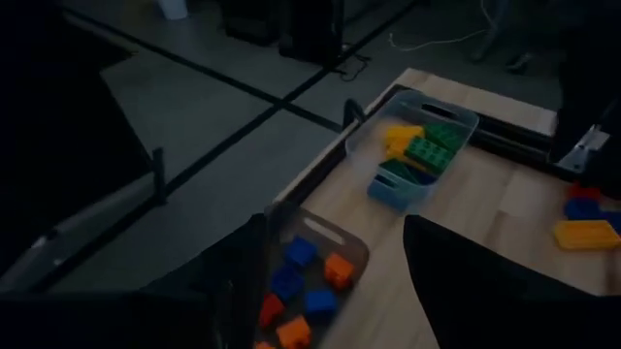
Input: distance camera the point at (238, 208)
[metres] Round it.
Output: About 1.50 metres.
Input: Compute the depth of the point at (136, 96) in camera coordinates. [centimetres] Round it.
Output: About 218 centimetres.
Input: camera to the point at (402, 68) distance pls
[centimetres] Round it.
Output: About 230 centimetres.
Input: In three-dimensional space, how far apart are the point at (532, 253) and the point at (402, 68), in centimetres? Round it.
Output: About 212 centimetres.
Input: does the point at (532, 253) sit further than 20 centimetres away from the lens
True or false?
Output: True.
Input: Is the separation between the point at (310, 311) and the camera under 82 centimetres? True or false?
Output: True.
